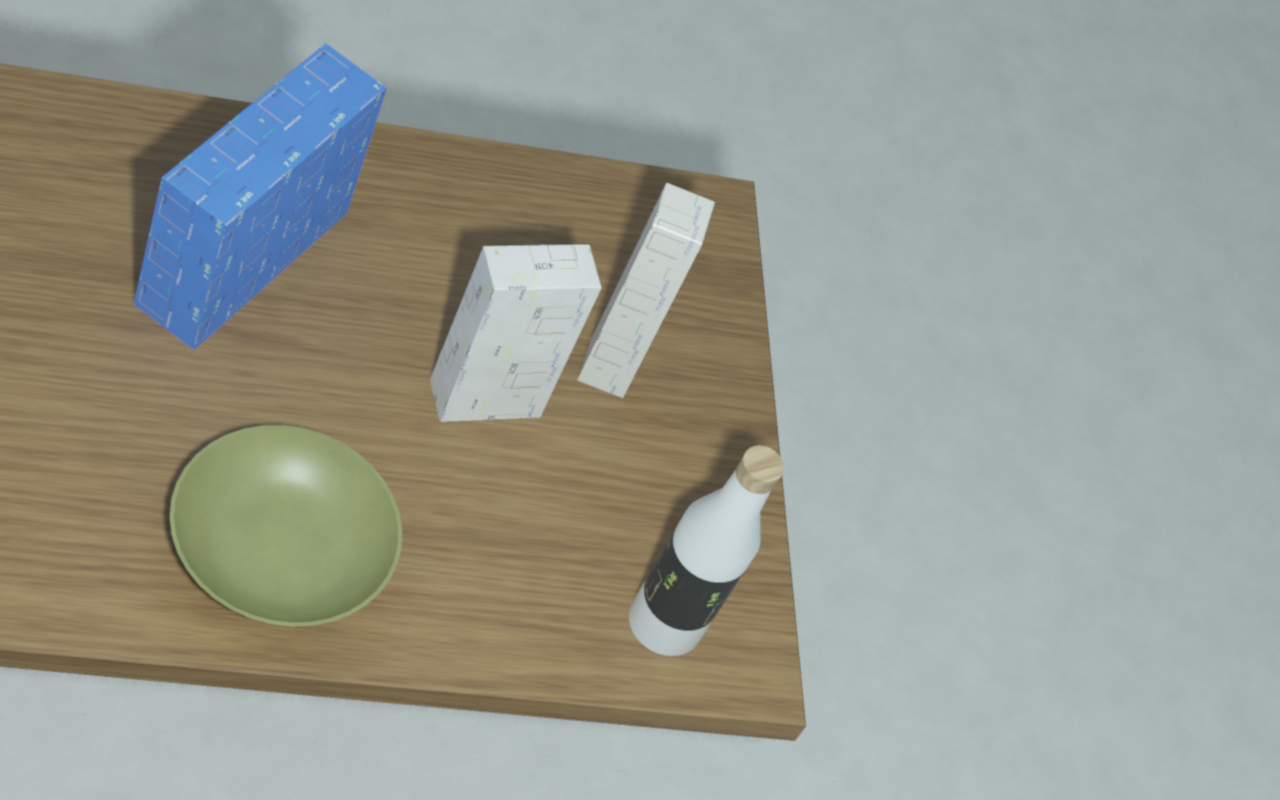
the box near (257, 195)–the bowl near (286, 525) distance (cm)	25
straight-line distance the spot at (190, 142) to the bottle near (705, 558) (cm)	59
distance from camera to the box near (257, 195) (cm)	183
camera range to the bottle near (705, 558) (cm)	179
